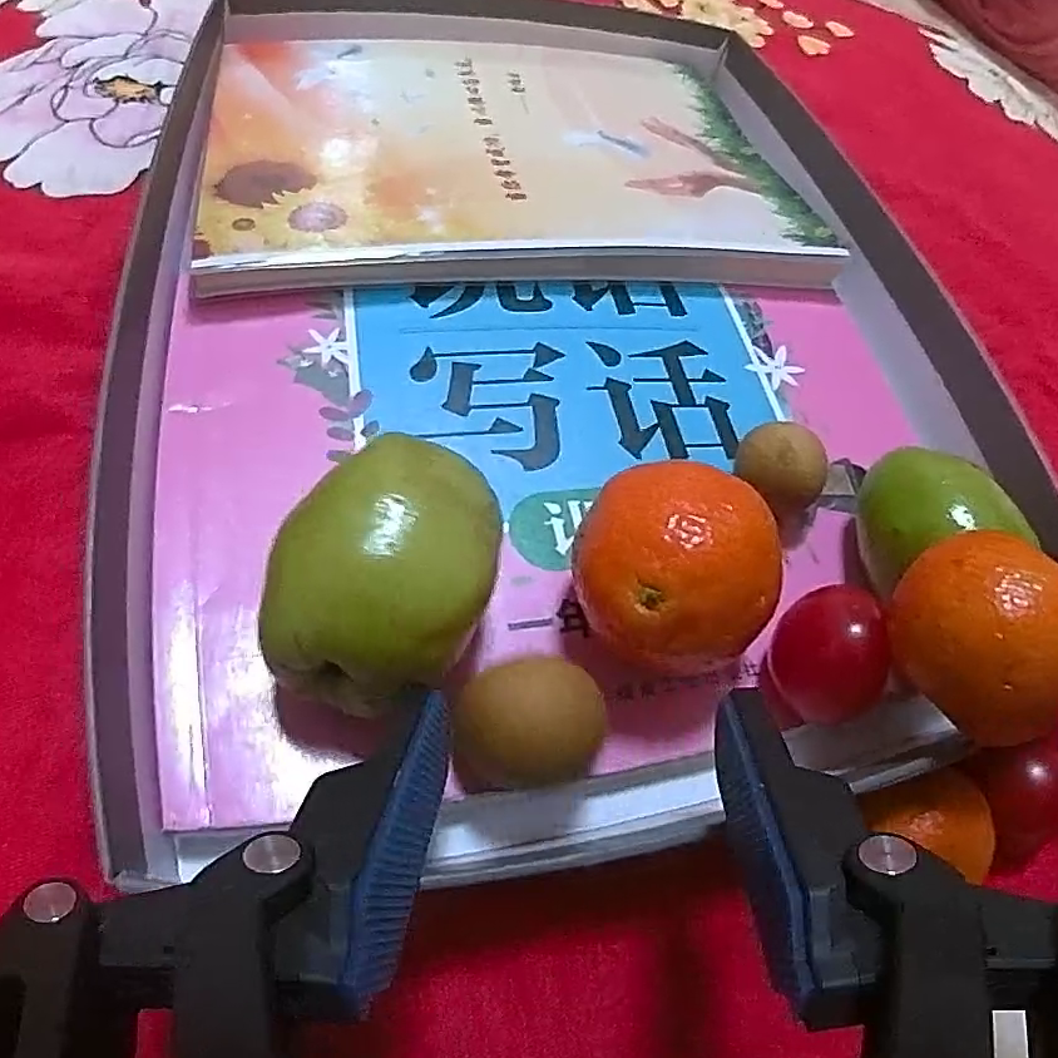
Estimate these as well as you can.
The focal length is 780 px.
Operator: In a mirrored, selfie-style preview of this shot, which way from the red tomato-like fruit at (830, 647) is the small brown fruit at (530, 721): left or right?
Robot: right
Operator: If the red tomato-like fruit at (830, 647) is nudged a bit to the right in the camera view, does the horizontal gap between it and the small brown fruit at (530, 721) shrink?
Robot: no
